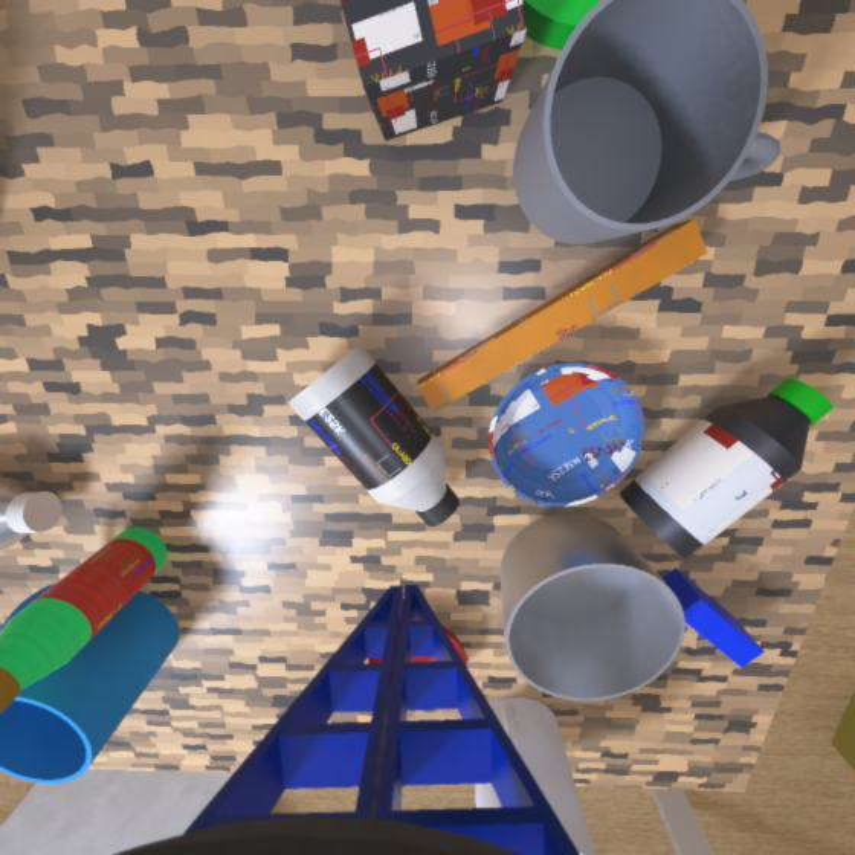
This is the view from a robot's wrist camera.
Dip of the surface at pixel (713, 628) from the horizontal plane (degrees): 0°
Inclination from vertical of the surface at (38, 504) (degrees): 0°
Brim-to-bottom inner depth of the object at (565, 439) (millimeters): 21 mm
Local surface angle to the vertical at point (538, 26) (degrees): 0°
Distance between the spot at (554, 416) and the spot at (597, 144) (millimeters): 166 mm
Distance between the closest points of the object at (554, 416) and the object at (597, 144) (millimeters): 70 mm
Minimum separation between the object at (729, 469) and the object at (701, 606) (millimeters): 45 mm
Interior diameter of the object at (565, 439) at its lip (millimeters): 97 mm
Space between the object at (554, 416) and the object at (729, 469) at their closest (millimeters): 12 mm
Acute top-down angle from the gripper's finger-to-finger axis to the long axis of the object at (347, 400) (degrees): 55°
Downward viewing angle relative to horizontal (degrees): 71°
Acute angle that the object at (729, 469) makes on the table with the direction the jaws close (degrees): 48°
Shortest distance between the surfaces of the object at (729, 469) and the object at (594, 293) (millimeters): 94 mm
